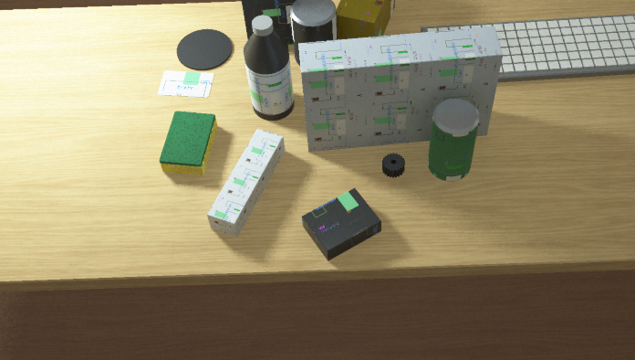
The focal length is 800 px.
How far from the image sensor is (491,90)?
117.4 cm

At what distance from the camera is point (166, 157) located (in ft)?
4.031

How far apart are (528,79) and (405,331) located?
0.753 meters

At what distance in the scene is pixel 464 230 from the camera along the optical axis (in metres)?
1.161

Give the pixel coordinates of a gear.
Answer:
(393,165)

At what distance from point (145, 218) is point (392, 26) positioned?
55.0 cm

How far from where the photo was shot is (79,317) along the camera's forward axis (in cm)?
191.1

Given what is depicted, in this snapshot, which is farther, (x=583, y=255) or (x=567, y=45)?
(x=567, y=45)

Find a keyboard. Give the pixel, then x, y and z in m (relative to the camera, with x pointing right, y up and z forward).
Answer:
[586,47], at (0.452, 0.224, 1.339)

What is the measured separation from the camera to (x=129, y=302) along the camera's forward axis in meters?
1.927

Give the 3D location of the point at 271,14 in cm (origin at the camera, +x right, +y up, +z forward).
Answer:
(-7.6, 27.4, 133.5)

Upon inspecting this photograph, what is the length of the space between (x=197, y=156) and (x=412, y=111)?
0.334 meters

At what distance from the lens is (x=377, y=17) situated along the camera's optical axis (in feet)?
4.319

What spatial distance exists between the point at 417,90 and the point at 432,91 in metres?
0.024

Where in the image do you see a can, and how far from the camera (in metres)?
[452,139], 1.126 metres

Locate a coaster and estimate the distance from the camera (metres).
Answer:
(204, 49), 1.393 metres

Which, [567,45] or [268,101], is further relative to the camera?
[567,45]

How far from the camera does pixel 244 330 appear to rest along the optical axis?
1870 mm

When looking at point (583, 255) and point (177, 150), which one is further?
point (177, 150)

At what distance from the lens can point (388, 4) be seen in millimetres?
1375

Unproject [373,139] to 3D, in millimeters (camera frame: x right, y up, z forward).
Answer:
(87, 63, 1244)
